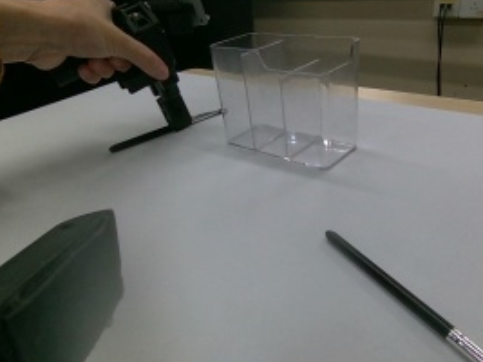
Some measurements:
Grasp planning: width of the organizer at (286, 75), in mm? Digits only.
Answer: 130
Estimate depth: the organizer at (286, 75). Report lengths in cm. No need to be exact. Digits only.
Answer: 32
